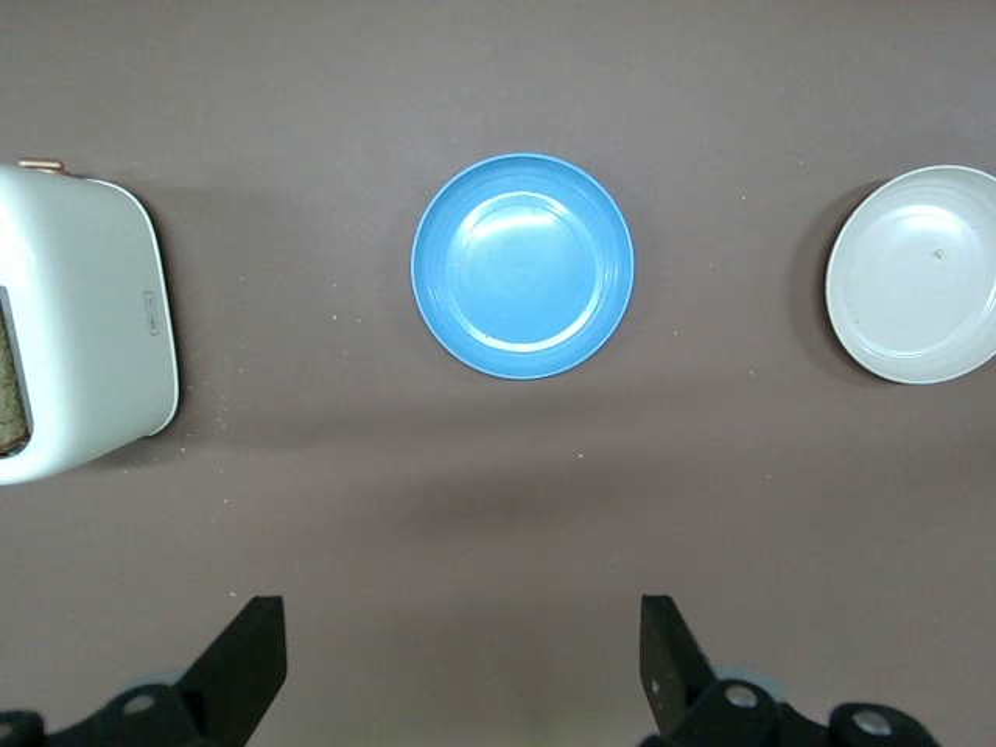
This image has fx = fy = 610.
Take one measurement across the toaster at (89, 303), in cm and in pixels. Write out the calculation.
Real size ≈ 22.2 cm
Edge pixels: (89, 179), (89, 459)
Apparent size = 459 - 179 = 280 px
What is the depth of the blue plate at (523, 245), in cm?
54.5
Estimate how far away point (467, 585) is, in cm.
61.9
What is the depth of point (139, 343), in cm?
49.8
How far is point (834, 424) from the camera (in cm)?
59.7
